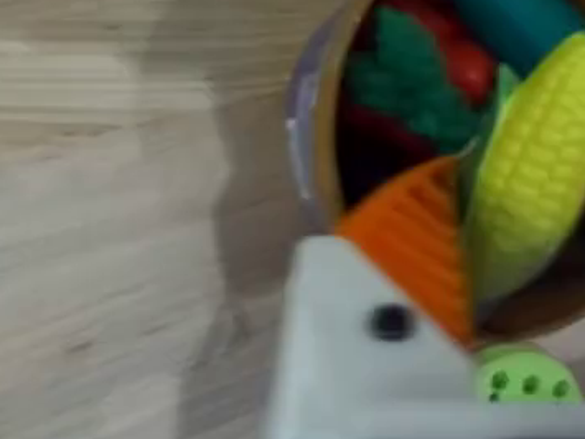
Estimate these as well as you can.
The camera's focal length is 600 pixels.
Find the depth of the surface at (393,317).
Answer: 12.0 cm.
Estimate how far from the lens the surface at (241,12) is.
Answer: 27.3 cm.
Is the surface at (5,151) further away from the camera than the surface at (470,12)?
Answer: Yes.
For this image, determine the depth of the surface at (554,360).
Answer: 30.9 cm.
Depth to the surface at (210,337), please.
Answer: 27.3 cm.
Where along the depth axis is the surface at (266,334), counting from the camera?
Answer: 27.9 cm.
